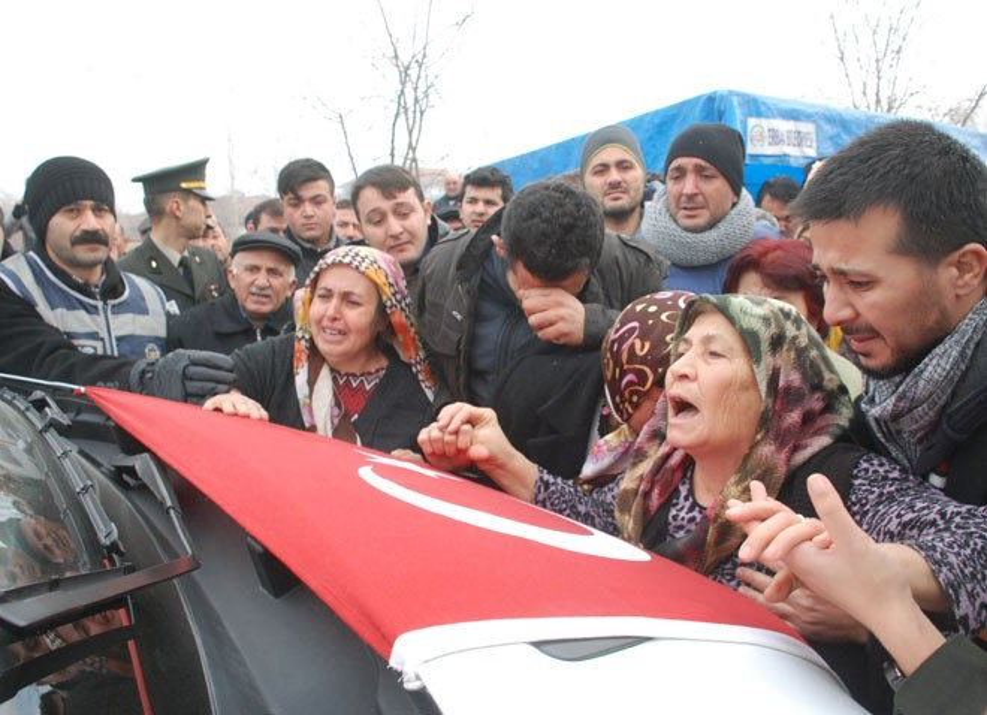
Taking its longest dimension, the black gloves at (184, 376) measures about 0.21 m.
The real-world width of the woman in patterned headscarf at (738, 443) is close to 0.44 m.
Side to side, the width of the gray scarf at (702, 241) is about 0.28 m.
Between the gray scarf at (702, 241) and the army officer's cap at (177, 180), the one that comes first in depth is the gray scarf.
The black gloves at (184, 376) is approximately 0.10 m in width.
